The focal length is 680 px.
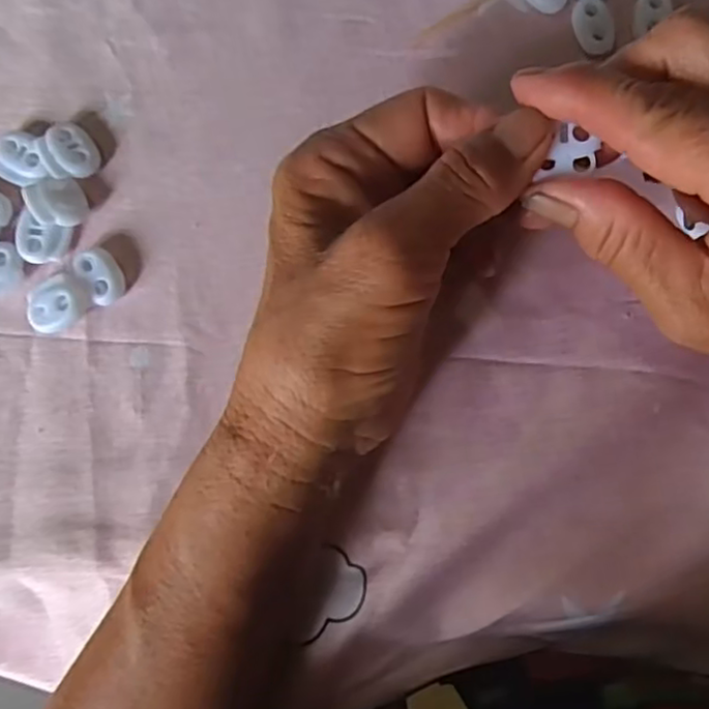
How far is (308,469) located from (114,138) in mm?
162

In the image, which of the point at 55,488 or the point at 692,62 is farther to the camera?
the point at 55,488

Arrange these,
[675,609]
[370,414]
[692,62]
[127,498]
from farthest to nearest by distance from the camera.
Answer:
[127,498], [675,609], [370,414], [692,62]

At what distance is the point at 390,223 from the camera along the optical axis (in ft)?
0.571

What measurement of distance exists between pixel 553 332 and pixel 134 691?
0.585ft

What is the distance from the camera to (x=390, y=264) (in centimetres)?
17.3

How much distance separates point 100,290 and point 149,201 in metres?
0.039

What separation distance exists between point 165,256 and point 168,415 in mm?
60

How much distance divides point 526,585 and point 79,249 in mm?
208

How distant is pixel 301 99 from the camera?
0.883 feet

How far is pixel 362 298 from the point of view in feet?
0.577

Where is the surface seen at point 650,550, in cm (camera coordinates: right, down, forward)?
(10.6, 7.0, 23.5)

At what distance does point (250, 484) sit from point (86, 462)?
0.325ft

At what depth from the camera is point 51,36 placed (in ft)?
0.934

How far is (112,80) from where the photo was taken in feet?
0.921

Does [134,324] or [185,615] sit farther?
[134,324]

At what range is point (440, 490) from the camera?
0.821ft

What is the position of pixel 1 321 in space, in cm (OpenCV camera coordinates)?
(-12.9, -1.3, 27.9)

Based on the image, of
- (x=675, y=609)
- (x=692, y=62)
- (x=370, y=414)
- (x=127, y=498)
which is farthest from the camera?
(x=127, y=498)

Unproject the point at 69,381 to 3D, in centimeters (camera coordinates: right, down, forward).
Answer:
(-10.3, 0.9, 27.3)

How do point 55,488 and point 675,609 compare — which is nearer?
point 675,609

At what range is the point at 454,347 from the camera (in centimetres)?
25.5

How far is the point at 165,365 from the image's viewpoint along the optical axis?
26.9 centimetres
